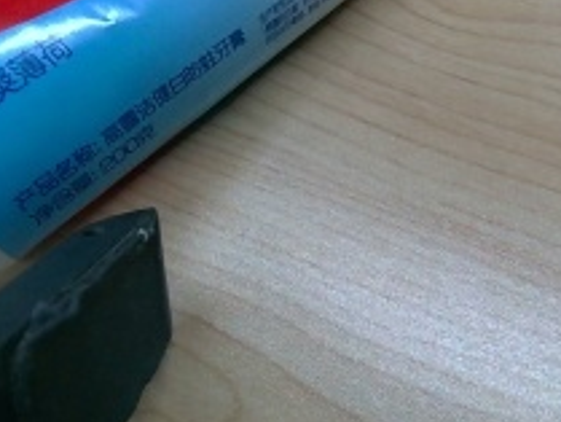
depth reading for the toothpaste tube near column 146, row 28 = 9.8 centimeters.
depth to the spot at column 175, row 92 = 10.4 centimeters.
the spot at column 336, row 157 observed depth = 11.5 centimeters.
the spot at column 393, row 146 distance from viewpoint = 11.4 centimeters.
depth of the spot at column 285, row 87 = 12.5 centimeters.
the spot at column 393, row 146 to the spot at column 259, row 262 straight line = 3.5 centimeters.
